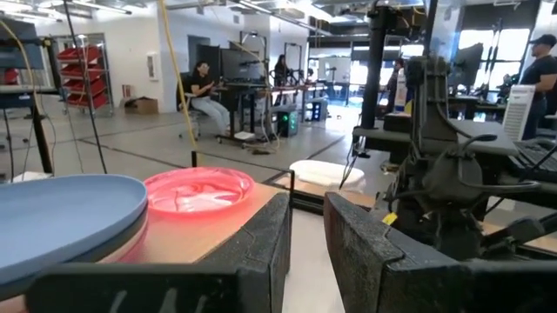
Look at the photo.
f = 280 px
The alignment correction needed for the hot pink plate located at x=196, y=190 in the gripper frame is 0.138 m left and 0.133 m down.
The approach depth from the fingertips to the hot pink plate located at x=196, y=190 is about 0.283 m.
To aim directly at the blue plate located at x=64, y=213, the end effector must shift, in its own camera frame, down.
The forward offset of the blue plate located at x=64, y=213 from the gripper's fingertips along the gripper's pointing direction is 0.161 m.
